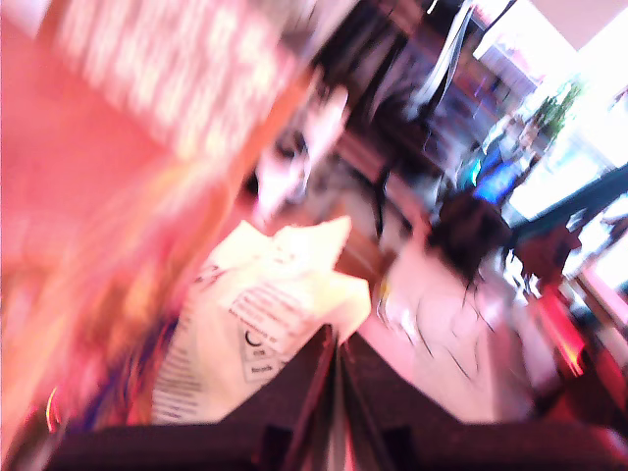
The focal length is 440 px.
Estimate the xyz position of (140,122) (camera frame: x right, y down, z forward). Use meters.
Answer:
(-0.240, -0.158, 0.594)

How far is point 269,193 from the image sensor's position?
1.37m

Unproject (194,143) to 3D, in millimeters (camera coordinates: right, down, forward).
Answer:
(-169, -130, 595)

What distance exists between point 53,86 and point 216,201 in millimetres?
232

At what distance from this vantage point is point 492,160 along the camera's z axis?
3.21 meters

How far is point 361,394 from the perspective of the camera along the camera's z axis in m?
0.09

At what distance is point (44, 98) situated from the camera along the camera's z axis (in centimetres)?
51.4

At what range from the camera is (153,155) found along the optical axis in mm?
568

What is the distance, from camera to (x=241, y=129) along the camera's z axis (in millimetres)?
573

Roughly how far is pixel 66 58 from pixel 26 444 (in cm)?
49.0

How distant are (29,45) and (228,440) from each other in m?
0.67

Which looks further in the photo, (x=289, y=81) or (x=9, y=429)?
(x=289, y=81)

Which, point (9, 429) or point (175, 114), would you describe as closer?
point (9, 429)

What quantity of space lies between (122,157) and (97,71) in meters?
0.14

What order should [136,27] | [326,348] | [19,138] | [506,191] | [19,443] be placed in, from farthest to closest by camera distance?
[506,191] > [136,27] > [19,138] > [19,443] > [326,348]

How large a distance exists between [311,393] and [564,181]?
3.54 metres

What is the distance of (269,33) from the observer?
520 mm

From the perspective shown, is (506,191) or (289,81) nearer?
(289,81)

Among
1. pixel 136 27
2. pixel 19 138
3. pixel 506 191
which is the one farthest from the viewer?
pixel 506 191

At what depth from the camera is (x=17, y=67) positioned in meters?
0.52

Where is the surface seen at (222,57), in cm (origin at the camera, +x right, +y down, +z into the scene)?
(-12.0, -22.3, 54.2)

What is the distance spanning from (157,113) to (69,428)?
1.345 ft

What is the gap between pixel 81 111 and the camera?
1.766ft
